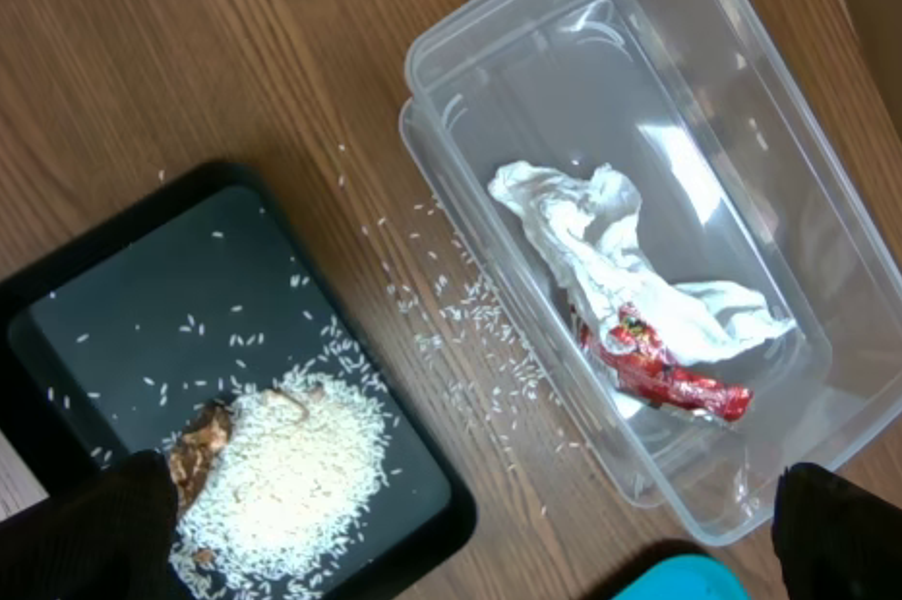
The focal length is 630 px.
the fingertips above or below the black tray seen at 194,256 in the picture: below
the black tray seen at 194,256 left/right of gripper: left
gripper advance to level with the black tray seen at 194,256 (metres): 0.274
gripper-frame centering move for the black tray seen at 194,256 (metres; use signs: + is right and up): -0.174, -0.091
